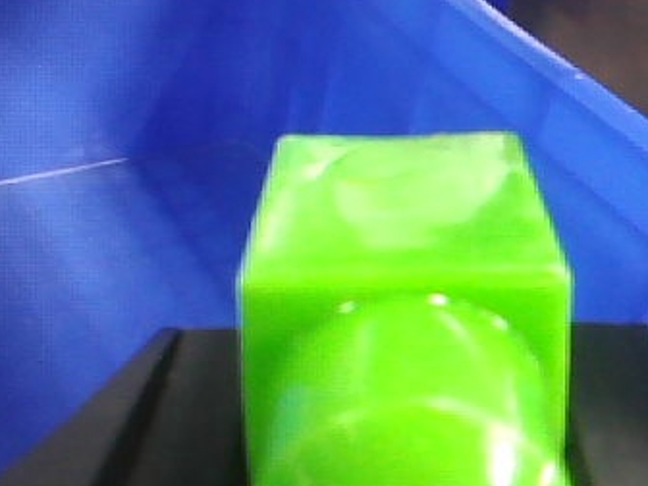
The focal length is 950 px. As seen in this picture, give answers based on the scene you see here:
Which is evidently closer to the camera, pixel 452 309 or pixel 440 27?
pixel 452 309

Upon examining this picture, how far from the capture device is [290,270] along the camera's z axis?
0.294 ft

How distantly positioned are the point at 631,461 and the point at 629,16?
50.6 cm

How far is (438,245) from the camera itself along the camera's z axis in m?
0.092

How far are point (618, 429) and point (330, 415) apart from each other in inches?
1.10

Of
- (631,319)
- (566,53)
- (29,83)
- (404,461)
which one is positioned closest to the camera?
(404,461)

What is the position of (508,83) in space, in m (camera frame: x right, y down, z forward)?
(0.071, -0.061, 0.360)

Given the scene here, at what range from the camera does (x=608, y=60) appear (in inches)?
22.35

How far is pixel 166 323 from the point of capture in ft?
1.396

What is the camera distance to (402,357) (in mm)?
84

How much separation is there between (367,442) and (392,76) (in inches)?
14.07

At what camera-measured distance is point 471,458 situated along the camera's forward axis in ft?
0.260

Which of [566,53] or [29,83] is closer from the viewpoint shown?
[29,83]

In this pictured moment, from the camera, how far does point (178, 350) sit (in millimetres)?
110

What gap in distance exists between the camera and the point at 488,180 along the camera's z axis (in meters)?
0.105

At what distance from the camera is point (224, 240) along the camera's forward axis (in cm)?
47.3

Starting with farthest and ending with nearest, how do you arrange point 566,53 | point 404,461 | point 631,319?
1. point 566,53
2. point 631,319
3. point 404,461

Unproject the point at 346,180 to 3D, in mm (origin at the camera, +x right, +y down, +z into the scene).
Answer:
(2, -7, 106)

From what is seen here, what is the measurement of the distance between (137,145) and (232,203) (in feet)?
0.203

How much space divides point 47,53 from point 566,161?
0.829ft

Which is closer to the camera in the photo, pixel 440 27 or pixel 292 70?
pixel 440 27

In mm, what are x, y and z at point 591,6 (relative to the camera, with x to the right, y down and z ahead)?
(166, -146, 574)
